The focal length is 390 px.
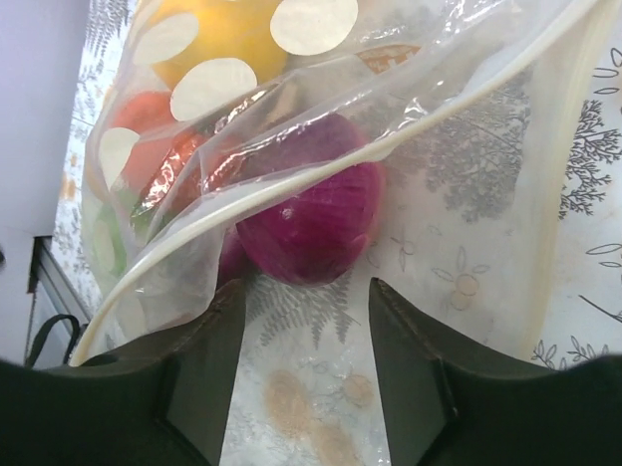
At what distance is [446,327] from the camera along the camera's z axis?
9.7 cm

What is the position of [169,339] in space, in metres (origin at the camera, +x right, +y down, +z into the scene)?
(-0.032, 0.024, 0.089)

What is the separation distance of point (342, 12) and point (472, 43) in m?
0.078

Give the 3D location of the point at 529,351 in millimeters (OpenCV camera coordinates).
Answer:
(85, 46, 149)

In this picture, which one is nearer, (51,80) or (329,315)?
(329,315)

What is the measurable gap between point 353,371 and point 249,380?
0.284 ft

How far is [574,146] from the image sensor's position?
142 mm

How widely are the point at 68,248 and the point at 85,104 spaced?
0.599 feet

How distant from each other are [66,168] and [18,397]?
564 mm

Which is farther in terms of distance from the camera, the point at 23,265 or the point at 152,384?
the point at 23,265

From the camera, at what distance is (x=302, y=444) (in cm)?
22.5

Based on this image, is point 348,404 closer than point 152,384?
No

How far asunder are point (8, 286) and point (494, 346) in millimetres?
669

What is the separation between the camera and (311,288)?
0.735 ft

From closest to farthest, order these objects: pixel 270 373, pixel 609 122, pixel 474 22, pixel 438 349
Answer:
pixel 438 349
pixel 609 122
pixel 474 22
pixel 270 373

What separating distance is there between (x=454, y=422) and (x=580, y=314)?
0.105 metres

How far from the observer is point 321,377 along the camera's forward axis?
0.712ft

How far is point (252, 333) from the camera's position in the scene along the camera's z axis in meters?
0.257

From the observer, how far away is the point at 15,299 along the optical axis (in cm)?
58.7

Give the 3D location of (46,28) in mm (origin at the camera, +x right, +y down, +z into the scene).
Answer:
(-327, -253, 482)

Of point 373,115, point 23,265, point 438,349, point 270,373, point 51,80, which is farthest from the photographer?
point 23,265

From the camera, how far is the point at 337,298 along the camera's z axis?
0.211 metres

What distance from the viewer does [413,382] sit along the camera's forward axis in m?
0.089
